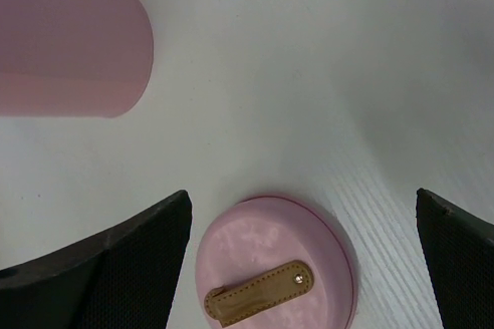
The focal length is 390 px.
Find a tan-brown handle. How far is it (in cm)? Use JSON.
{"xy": [289, 281], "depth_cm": 22.1}
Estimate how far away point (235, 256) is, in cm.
24.1
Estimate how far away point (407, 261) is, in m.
0.216
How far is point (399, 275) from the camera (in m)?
0.218
